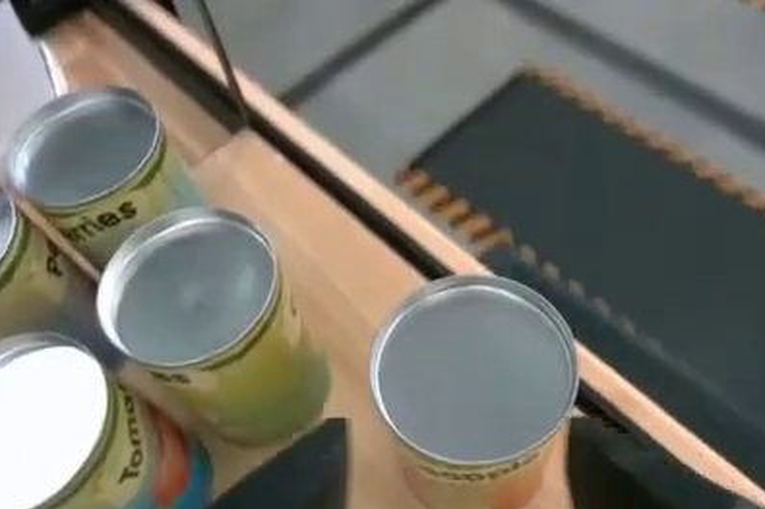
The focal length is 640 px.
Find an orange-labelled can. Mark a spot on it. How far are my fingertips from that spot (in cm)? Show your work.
Where the fingertips would meet: at (474, 455), depth ≈ 10.9 cm
Orange-labelled can: at (473, 388), depth ≈ 19.6 cm
Forward = object depth - fingertip depth = 19.6 - 10.9 = 8.7 cm
Right of the fingertips ≈ 0.8 cm
Down from the fingertips ≈ -0.6 cm
Total distance = √(forward² + right² + down²) = √(8.7² + 0.8² + (-0.6)²) = 8.8 cm
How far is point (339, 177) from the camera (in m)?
0.407
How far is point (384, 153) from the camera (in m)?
1.432
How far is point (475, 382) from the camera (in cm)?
19.7
